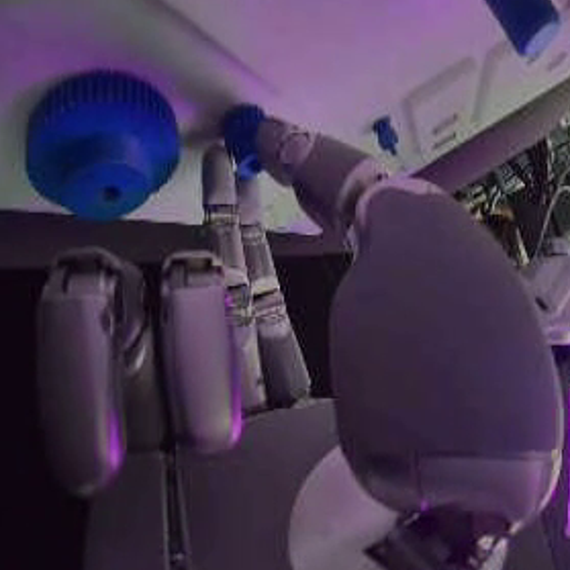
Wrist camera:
Question: Need depth of the spot at pixel (329, 13) from the camera. In inches, please.
Answer: 2.9 in

Question: is the camera less than 10 in away from the small blue peg near (244, 129)
True or false?
Answer: True

Question: The blue gear near (103, 137) — depth in inches?
Answer: 2.9 in

Question: So is the spot at pixel (123, 168) further from the camera than 7 in, would you say? True or false?
Answer: False

Question: Can you measure the small blue peg near (244, 129) to the blue gear near (103, 137) in inches?
Answer: 2.3 in

Question: Distance between the spot at pixel (123, 168) and the spot at pixel (262, 48) please
In inches, please.
Answer: 2.3 in

